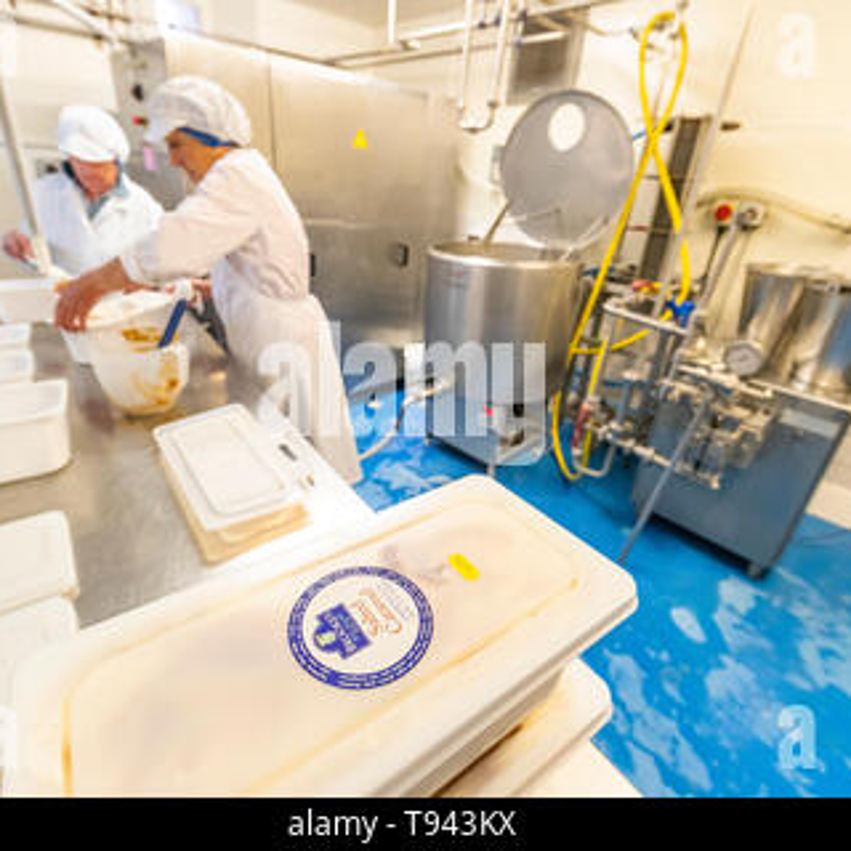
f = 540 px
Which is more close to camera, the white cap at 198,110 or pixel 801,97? The white cap at 198,110
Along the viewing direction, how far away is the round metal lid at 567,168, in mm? 1906 millimeters
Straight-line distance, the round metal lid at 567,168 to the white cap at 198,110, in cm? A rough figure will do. 123 centimeters
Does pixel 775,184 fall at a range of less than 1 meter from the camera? Nope
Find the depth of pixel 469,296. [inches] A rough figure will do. 80 inches
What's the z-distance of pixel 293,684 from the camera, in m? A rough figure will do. 0.57 meters
